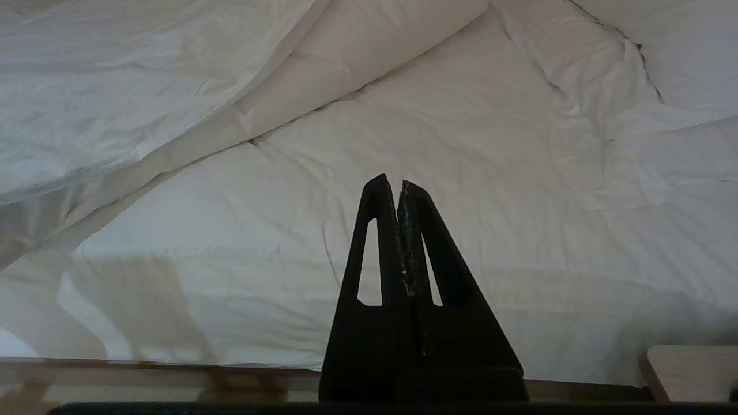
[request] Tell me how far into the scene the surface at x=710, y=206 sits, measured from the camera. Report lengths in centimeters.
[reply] 42.4 centimeters
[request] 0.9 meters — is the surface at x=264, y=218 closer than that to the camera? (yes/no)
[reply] yes
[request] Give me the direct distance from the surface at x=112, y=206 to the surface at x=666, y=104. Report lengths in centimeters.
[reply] 66.2 centimeters
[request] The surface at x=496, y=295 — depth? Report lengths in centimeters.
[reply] 40.5 centimeters
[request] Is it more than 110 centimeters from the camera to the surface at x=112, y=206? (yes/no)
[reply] no
